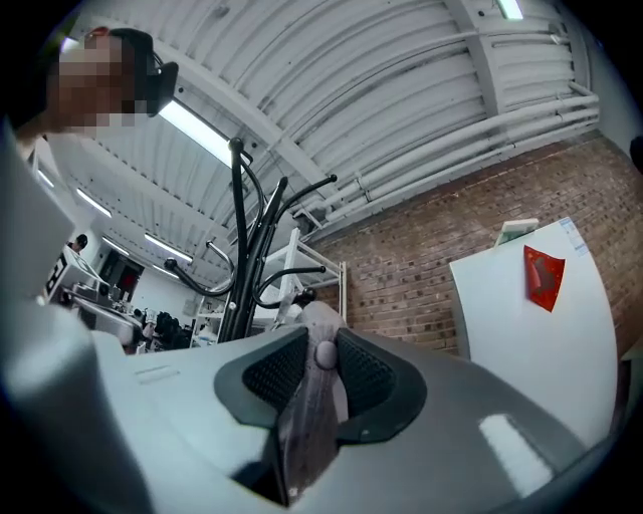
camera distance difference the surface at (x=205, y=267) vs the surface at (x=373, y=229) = 258 cm
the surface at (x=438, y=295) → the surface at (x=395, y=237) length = 60 cm
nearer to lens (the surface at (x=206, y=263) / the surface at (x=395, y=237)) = The surface at (x=395, y=237)
